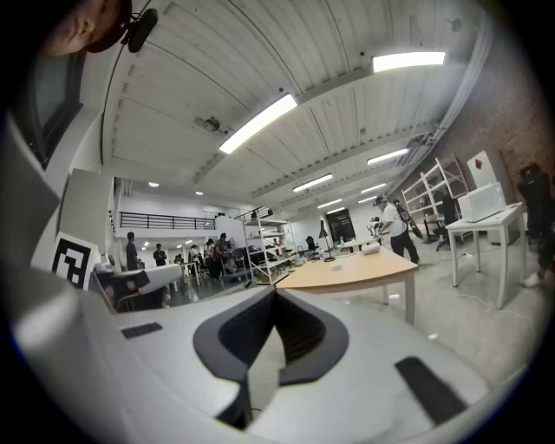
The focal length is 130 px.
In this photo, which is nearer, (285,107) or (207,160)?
(285,107)

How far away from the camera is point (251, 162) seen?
2834 mm

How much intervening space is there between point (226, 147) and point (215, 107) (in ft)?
2.009

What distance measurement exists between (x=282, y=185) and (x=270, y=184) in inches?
16.44

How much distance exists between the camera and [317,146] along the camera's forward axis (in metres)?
2.635

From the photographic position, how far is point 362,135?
2361mm

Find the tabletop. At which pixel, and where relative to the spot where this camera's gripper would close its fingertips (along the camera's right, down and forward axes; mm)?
(351, 276), offset (541, 339, 700)

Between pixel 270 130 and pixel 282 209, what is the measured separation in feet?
12.576

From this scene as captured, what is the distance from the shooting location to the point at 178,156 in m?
1.998

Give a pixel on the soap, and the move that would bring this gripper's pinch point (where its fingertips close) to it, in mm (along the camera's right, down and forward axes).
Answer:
(336, 264), offset (537, 332, 938)

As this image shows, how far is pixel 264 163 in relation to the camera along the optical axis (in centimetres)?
298.4

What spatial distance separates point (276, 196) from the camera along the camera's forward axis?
16.868 ft

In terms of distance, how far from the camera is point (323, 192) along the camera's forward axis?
5052mm

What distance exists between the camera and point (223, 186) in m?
3.591

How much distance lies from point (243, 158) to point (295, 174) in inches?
63.77

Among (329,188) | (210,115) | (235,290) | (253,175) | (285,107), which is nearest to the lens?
(285,107)

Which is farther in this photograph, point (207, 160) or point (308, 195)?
point (308, 195)

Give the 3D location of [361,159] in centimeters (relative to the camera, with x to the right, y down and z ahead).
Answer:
(265.9, -189.9, 344.2)

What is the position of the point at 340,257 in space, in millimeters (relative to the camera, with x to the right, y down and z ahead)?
(809, 469, 1513)
